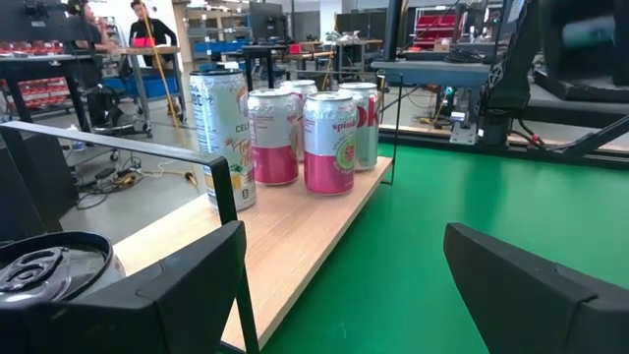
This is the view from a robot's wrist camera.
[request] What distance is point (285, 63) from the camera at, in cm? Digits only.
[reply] 413.4
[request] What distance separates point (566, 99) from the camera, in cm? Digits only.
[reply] 86.4
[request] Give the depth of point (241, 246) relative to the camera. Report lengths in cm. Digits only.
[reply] 10.1
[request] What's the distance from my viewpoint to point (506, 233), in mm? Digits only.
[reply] 408
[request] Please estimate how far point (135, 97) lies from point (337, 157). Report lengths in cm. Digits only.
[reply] 385.6
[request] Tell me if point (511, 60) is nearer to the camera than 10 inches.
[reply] No.
